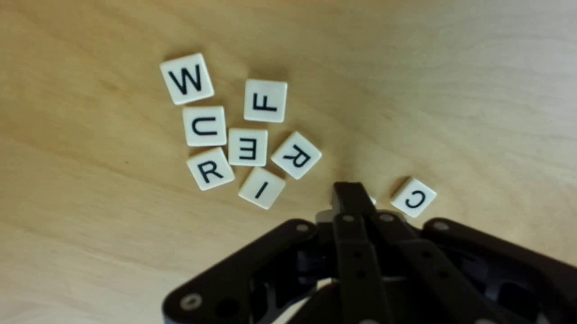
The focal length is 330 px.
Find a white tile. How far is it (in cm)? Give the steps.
Position in the image: (185, 72)
Endpoints: (180, 57), (193, 100)
Span in pixels = √((193 − 180)² + (100 − 57)²) = 45 px
Physical span ≈ 1.9 cm
Distance = focal length × physical span / span in pixels = 330 × 1.9 / 45 = 13.9 cm
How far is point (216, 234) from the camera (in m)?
0.184
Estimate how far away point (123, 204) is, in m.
0.172
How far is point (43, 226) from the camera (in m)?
0.174
